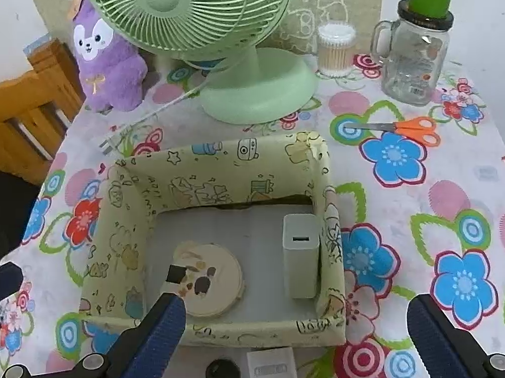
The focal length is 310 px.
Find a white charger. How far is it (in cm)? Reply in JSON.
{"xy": [302, 229], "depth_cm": 24.7}
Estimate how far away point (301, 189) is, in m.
0.30
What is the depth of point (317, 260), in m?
0.24
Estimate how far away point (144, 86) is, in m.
0.47
